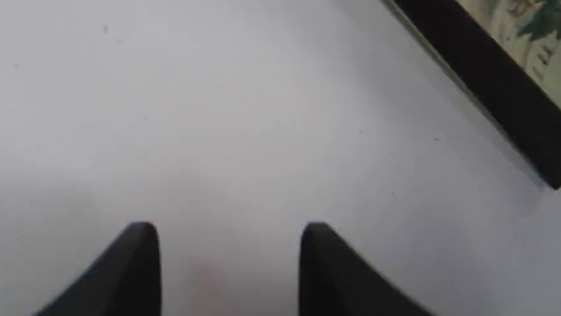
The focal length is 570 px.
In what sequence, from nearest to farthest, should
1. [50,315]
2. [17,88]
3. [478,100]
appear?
[50,315]
[17,88]
[478,100]

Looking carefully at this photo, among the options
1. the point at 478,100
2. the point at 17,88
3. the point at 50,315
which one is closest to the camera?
the point at 50,315

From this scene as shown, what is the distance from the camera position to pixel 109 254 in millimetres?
100

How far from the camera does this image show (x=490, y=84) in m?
0.260

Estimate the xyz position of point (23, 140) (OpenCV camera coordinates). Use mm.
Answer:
(-84, -5, 181)

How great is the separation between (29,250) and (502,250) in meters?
0.199

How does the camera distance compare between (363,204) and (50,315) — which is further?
(363,204)

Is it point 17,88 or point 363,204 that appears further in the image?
point 363,204

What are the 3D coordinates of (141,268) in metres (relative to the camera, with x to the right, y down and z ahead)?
(-0.024, 0.019, 0.097)

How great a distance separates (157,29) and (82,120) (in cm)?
4.3

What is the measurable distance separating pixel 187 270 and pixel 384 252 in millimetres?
83

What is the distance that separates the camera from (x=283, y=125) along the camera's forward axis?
225 mm

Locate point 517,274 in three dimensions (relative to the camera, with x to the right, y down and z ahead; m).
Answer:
(0.104, 0.051, 0.273)

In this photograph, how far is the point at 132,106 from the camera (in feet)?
0.650

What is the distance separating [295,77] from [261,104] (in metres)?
0.019

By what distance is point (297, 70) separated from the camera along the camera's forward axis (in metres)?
0.229

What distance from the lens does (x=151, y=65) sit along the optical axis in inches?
7.95

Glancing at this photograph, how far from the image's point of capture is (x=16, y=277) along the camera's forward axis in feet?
0.589

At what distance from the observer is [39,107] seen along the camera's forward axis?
184mm

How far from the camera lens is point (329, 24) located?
23.6cm

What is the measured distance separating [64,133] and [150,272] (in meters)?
0.100

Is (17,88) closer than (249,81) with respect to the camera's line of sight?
Yes
